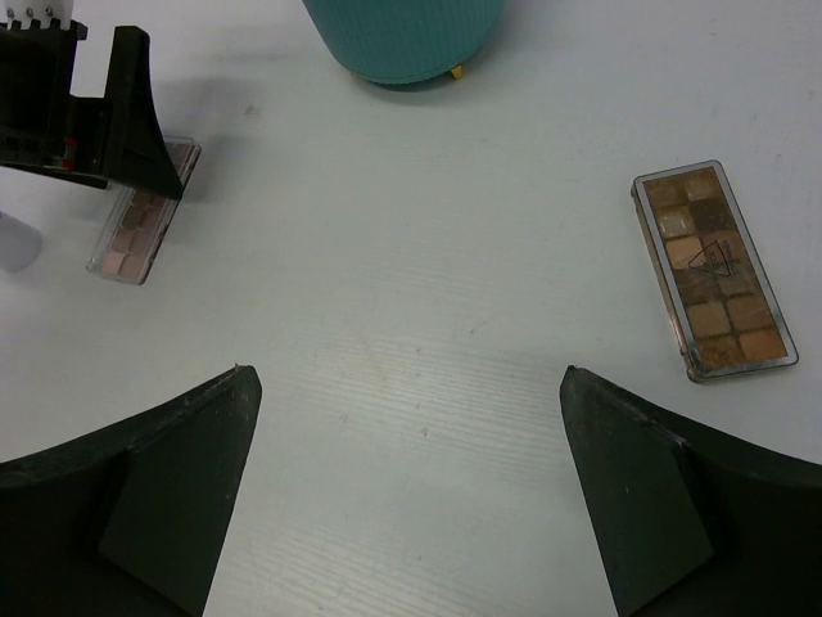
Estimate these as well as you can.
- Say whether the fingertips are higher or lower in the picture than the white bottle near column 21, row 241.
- Lower
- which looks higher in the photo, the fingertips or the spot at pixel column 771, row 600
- The fingertips
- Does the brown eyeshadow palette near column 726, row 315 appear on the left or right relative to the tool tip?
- Right
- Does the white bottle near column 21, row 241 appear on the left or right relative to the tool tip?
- Left
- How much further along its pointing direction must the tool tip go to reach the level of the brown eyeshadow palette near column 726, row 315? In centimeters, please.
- 9.8 centimeters
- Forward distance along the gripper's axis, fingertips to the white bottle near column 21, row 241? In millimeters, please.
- 232 millimeters
